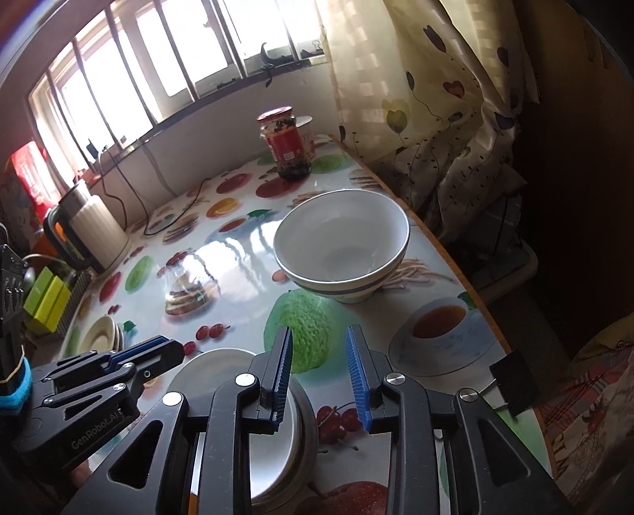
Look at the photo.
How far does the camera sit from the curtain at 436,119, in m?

About 0.39 m from the camera.

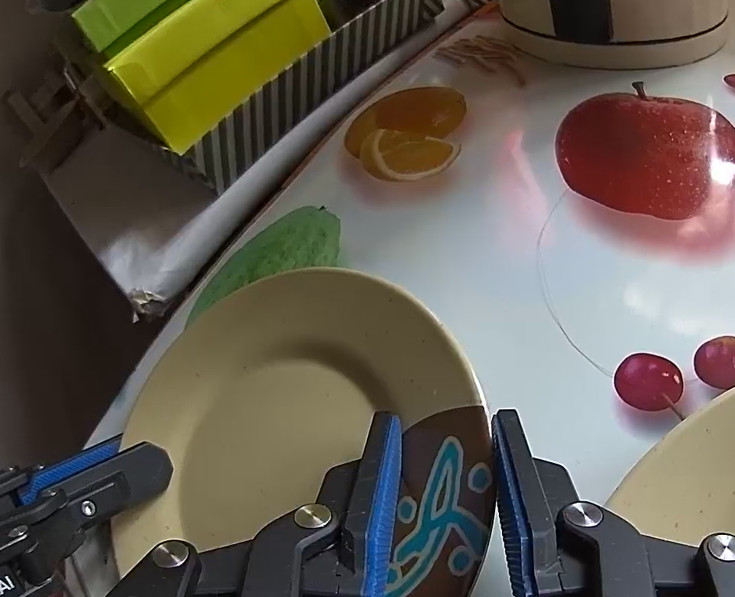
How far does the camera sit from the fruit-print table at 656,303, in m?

About 0.13 m from the camera.

